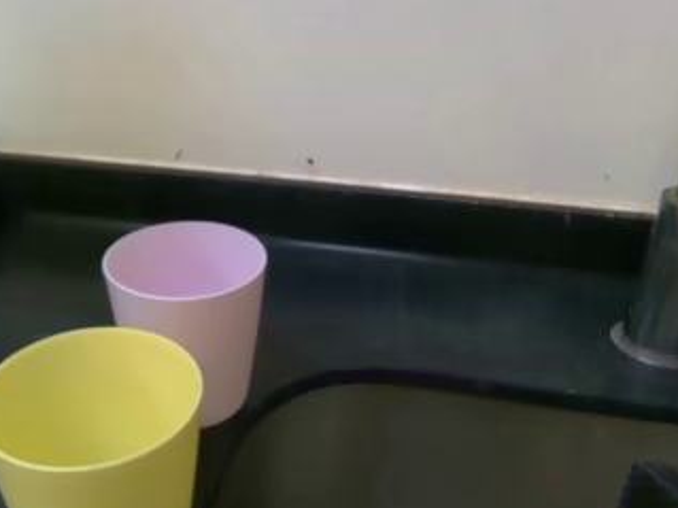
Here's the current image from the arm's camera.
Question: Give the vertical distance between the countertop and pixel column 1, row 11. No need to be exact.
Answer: Approx. 15 cm.

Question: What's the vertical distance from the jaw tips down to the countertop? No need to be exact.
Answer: Approx. 17 cm.

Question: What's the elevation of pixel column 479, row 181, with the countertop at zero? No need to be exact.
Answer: Approx. 5 cm.

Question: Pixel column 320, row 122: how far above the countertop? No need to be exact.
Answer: Approx. 8 cm.

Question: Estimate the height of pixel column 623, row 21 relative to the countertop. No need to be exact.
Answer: Approx. 16 cm.

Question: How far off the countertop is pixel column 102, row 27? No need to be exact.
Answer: Approx. 14 cm.

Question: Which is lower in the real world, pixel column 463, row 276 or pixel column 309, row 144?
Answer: Pixel column 463, row 276.

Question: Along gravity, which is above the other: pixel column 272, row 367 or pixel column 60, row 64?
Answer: Pixel column 60, row 64.

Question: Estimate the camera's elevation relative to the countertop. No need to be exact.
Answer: Approx. 24 cm.

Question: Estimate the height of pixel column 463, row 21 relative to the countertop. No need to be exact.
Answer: Approx. 16 cm.

